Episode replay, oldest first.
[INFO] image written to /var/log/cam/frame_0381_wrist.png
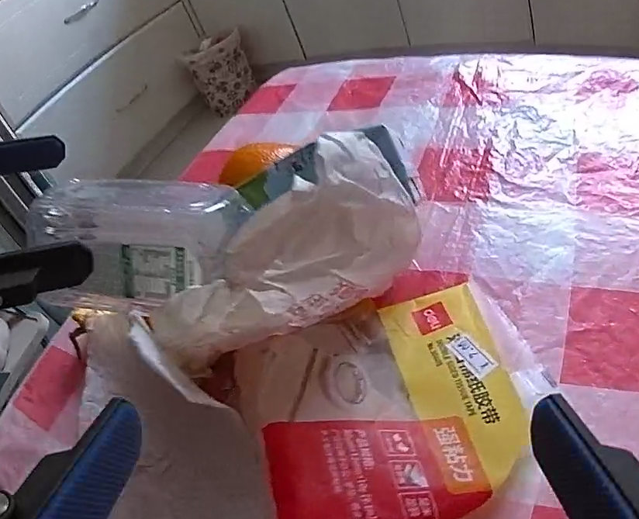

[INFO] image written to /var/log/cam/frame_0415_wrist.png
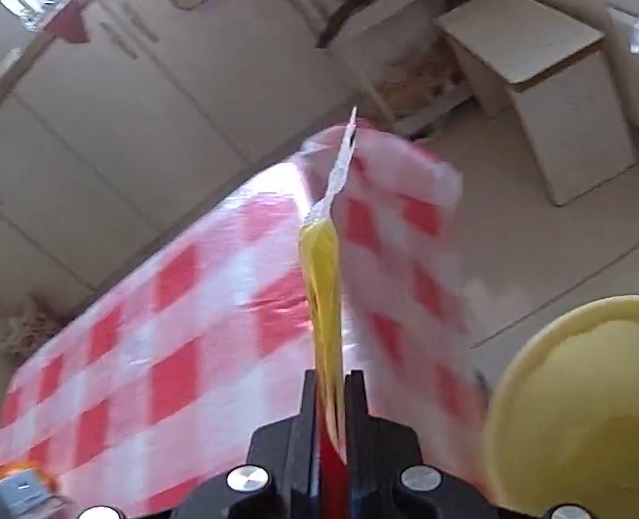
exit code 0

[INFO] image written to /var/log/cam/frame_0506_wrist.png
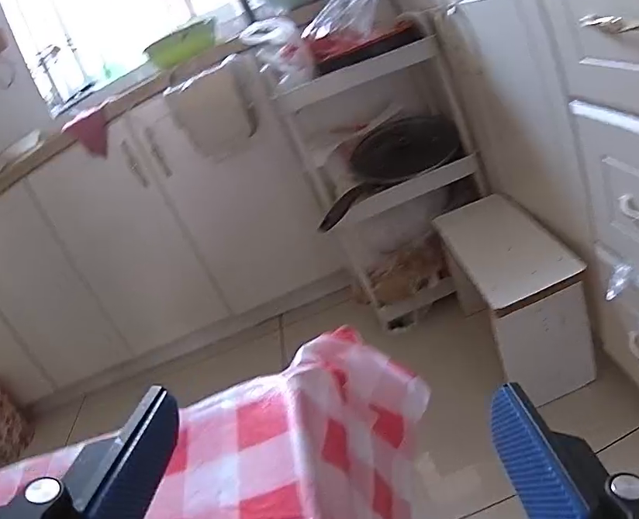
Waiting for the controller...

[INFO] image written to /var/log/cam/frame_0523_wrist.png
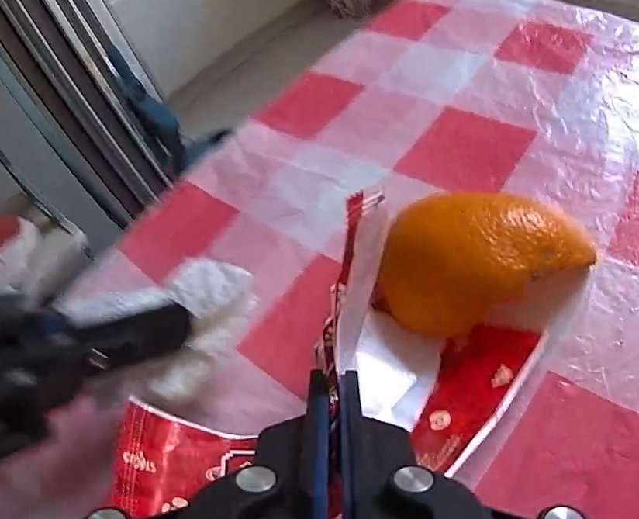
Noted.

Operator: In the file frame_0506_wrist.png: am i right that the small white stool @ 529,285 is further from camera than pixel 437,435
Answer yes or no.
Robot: no
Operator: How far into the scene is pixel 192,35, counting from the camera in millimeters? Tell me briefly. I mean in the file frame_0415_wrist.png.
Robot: Roughly 1064 mm from the viewpoint.
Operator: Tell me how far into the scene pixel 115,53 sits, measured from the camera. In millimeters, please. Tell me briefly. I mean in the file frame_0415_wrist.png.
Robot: Maybe 1058 mm.
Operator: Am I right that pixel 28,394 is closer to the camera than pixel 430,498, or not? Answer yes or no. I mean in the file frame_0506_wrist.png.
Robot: no
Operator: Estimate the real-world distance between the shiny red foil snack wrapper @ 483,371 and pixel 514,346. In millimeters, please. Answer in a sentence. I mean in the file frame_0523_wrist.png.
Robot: It's about 15 mm.
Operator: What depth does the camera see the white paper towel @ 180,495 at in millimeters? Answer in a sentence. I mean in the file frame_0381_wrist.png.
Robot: That's 200 mm.
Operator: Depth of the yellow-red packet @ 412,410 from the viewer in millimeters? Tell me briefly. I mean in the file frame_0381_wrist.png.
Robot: About 171 mm.
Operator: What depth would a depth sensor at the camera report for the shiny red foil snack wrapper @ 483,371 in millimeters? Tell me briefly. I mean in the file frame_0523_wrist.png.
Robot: 152 mm from the camera.
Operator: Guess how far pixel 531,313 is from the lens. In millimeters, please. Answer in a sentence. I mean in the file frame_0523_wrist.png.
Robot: That's 159 mm.
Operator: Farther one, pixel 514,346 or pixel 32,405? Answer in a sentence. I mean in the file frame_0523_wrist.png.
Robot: Pixel 514,346 is further away.
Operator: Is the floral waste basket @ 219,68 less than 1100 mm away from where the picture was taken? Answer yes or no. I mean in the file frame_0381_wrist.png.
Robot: no
